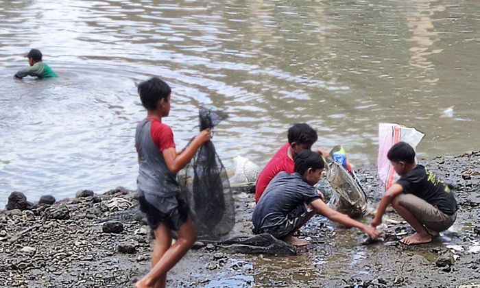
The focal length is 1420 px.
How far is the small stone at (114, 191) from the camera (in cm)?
1579.7
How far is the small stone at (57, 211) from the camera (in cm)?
1329.7
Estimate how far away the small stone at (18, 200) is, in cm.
1445.3
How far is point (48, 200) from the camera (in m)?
14.973
